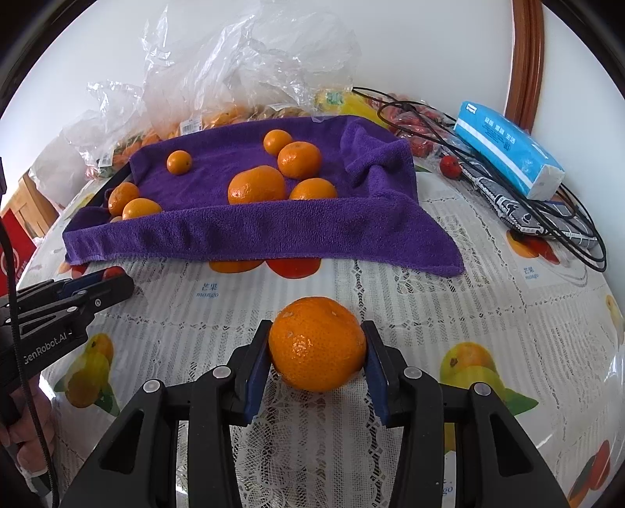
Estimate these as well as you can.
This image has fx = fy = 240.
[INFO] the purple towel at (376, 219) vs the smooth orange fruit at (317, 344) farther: The purple towel.
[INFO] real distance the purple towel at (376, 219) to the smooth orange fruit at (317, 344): 3 inches.
